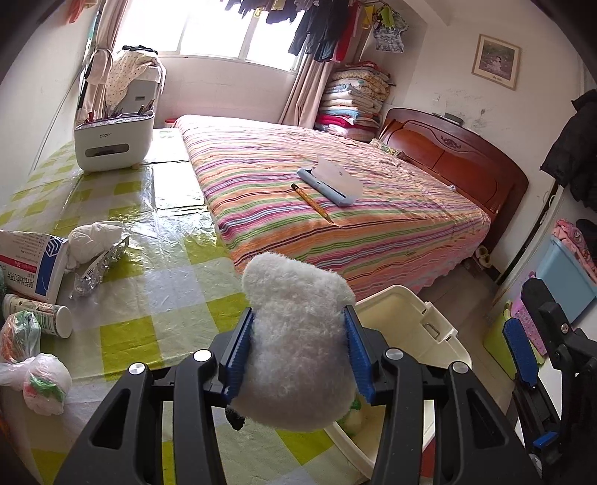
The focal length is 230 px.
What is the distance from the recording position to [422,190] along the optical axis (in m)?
0.973

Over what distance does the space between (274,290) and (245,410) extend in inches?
2.34

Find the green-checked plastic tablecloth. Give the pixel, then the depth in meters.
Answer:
(149, 298), 0.185 meters

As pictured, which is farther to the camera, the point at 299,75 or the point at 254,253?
the point at 299,75

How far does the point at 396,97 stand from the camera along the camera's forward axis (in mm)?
2047

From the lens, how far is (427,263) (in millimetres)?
770

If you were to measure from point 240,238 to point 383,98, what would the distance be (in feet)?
9.212

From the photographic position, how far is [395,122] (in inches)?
81.60

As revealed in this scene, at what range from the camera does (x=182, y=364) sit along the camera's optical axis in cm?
6.7

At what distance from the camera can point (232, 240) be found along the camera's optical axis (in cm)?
32.8

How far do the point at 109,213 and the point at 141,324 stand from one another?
222 mm

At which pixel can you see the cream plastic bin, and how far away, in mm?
[429, 321], 272 mm

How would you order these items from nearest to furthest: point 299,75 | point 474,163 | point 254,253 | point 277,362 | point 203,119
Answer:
point 277,362 → point 254,253 → point 203,119 → point 474,163 → point 299,75

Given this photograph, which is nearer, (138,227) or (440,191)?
(138,227)

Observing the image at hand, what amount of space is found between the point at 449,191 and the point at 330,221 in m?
1.590

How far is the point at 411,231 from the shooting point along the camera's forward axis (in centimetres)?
56.0

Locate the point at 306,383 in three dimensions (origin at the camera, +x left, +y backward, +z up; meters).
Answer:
(-0.003, -0.085, -0.054)

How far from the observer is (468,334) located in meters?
0.937

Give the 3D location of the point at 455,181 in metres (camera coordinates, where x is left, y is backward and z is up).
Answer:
(-1.375, -1.599, 0.632)
